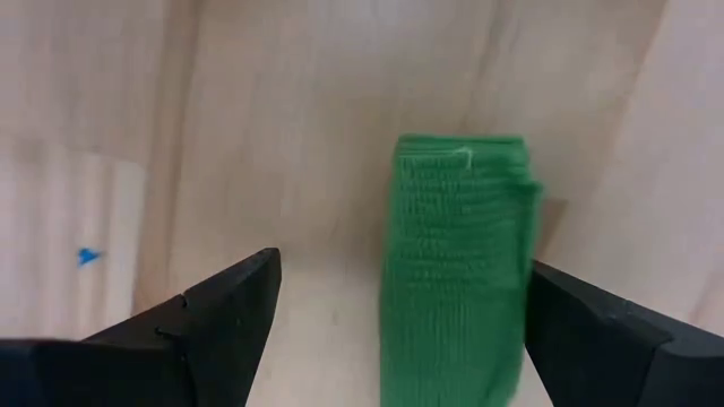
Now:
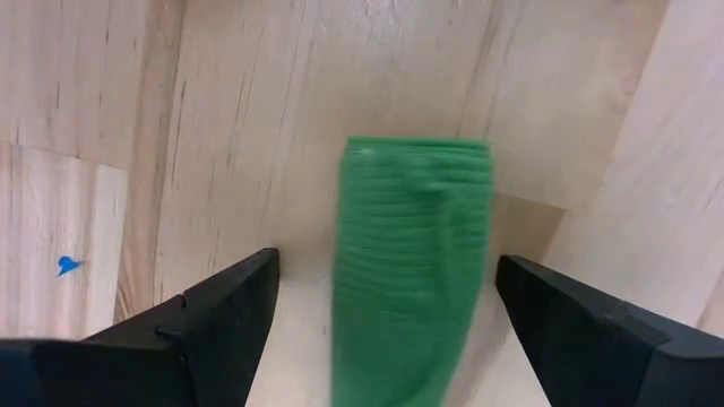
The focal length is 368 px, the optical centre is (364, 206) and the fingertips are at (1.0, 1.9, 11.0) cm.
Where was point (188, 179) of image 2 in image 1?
[202, 176]
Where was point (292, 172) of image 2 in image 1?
[304, 170]
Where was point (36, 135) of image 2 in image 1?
[56, 130]
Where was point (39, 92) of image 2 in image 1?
[58, 88]
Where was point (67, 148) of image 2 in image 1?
[85, 143]
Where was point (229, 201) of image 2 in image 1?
[242, 198]
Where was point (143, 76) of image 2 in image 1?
[160, 73]
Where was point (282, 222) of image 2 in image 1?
[297, 220]
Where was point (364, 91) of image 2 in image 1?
[373, 88]
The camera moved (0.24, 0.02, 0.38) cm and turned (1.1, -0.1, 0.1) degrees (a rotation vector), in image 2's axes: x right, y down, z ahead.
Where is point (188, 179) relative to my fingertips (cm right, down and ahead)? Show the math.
In image 1: (202, 176)
Lens distortion: small
Corrected for the turn = (202, 176) rotated by (-1.1, 0.1, -0.1) degrees = (203, 183)
Parallax in x = 203 - 188 = 15 px
Pixels from centre = 203 - 364 = -161 px
Depth = (focal length · move right - pixels from centre · move ahead) / parallax = (368 · 0.24 - (-161) · 0.38) / 15 = (88.32 - (-61.18)) / 15 = 149.5 / 15 = 10.0 cm
Right of the camera = (x - centre x) · depth / focal length = (188 - 364) · 10.0 / 368 = -4.8 cm
Down from the camera = (y - centre y) · depth / focal length = (179 - 206) · 10.0 / 368 = -0.7 cm
Offset = (right, down, depth) - fingertips = (-4.8, -0.7, 10.0) - (1.0, 1.9, 11.0) = (-5.8, -2.6, -1.0) cm
Between the fingers? no
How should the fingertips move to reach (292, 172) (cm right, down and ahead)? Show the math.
In image 1: (304, 170)
Lens distortion: small
Corrected for the turn = (304, 170) rotated by (-1.1, 0.1, -0.1) degrees = (305, 177)
Parallax in x = 305 - 292 = 13 px
Pixels from centre = 305 - 364 = -59 px
Depth = (focal length · move right - pixels from centre · move ahead) / parallax = (368 · 0.24 - (-59) · 0.38) / 13 = (88.32 - (-22.42)) / 13 = 110.74 / 13 = 8.5 cm
Right of the camera = (x - centre x) · depth / focal length = (292 - 364) · 8.5 / 368 = -1.7 cm
Down from the camera = (y - centre y) · depth / focal length = (172 - 206) · 8.5 / 368 = -0.8 cm
Offset = (right, down, depth) - fingertips = (-1.7, -0.8, 8.5) - (1.0, 1.9, 11.0) = (-2.7, -2.7, -2.5) cm
Between the fingers? no
